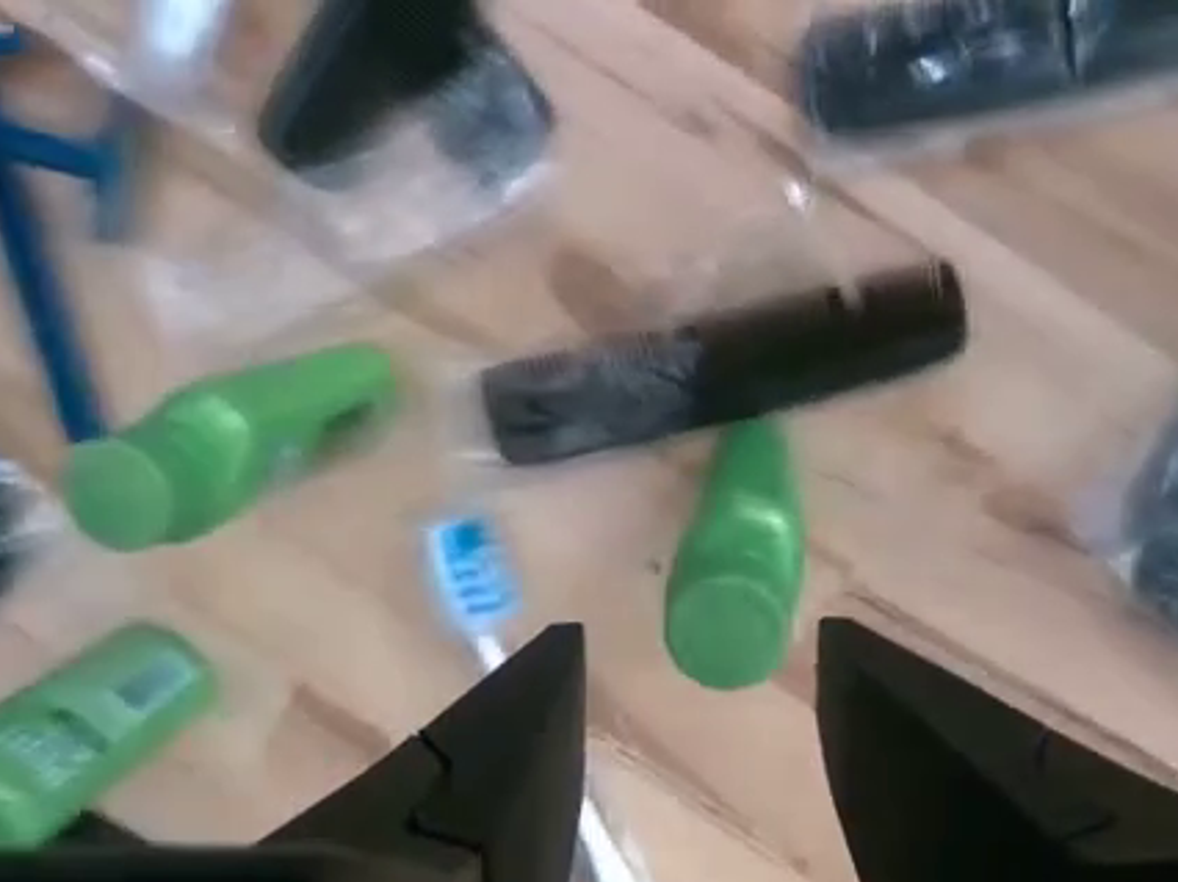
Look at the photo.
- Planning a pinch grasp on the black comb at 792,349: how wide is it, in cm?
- ~2.8 cm
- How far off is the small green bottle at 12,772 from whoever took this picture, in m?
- ~0.221 m
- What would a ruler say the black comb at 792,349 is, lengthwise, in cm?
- ~12.8 cm
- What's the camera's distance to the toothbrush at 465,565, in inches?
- ~10.1 in
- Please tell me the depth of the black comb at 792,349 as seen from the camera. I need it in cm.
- ~23.2 cm
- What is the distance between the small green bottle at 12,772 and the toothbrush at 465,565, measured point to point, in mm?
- ~124 mm
